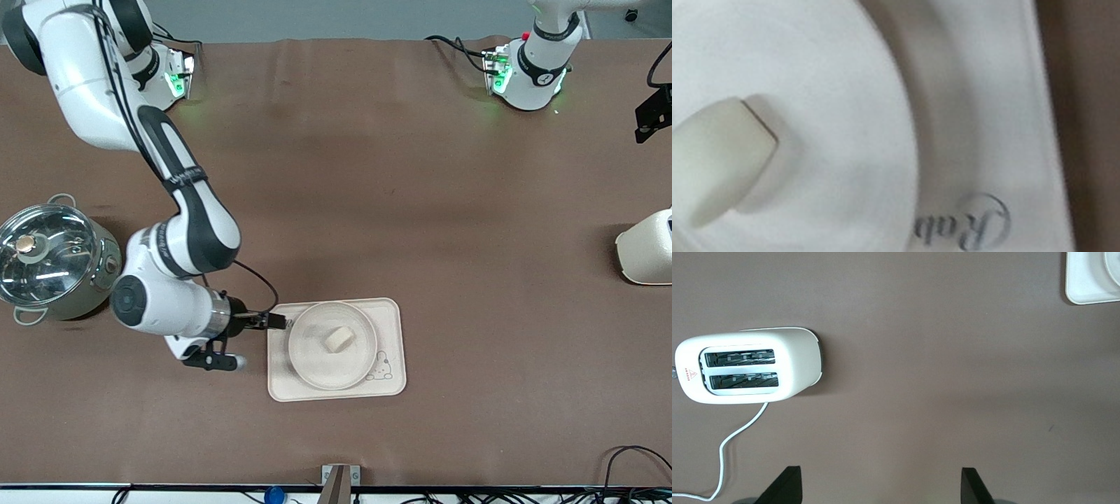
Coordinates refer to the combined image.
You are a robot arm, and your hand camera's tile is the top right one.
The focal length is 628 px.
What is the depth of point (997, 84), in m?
0.260
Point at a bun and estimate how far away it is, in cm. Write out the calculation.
Pixel: (714, 162)
Endpoints: (679, 126), (742, 198)
Size in the image = √((742 − 679)² + (198 − 126)²) = 96 px
True size ≈ 4.7 cm
Distance = focal length × true size ÷ size in the image = 628 × 4.7 ÷ 96 = 30.7 cm
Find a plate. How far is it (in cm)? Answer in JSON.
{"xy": [831, 44], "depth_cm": 28.1}
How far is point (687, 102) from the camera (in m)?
0.323
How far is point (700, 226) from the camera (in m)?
0.313
